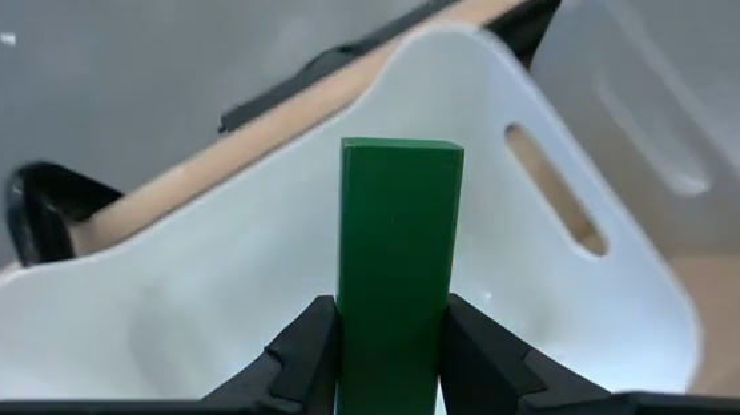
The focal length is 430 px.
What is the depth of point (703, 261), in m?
0.205
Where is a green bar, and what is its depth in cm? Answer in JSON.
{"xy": [401, 253], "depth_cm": 9.1}
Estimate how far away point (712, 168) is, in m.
0.208
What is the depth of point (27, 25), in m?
1.140
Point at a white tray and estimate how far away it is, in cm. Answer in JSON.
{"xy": [185, 319], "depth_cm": 20.3}
